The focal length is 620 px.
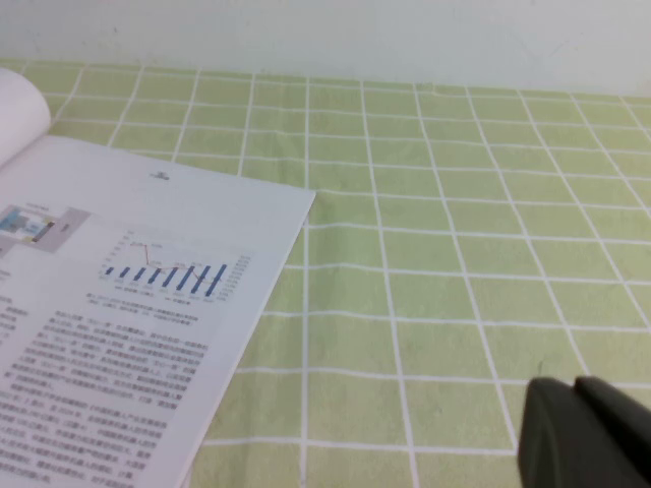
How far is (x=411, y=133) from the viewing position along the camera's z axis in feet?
1.640

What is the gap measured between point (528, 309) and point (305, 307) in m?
0.128

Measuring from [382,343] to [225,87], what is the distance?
1.003ft

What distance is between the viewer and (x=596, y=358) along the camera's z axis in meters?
0.332

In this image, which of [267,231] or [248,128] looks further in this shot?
[248,128]

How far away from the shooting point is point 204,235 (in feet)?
1.236

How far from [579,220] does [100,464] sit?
337 mm

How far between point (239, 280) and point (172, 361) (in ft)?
0.218

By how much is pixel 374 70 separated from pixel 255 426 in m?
0.384

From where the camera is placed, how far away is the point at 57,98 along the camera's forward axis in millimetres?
491

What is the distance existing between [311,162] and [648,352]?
250 millimetres

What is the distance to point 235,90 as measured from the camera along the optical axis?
529mm

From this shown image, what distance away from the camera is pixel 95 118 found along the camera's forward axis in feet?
1.550

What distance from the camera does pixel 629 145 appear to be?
519mm

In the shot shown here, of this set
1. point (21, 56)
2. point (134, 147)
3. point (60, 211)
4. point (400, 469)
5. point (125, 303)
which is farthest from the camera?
point (21, 56)

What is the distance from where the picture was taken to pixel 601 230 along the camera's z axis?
422mm

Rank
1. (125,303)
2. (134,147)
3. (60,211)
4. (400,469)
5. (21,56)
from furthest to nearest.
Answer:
(21,56) > (134,147) > (60,211) > (125,303) > (400,469)

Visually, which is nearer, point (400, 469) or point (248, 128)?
point (400, 469)

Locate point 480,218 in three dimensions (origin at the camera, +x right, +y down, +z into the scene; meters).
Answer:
(0.106, -0.027, 0.419)

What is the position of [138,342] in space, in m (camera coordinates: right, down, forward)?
(-0.092, 0.042, 0.307)

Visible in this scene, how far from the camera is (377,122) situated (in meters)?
0.509

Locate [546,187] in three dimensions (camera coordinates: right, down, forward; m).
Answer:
(0.164, -0.051, 0.457)

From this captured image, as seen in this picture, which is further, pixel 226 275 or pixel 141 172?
pixel 141 172
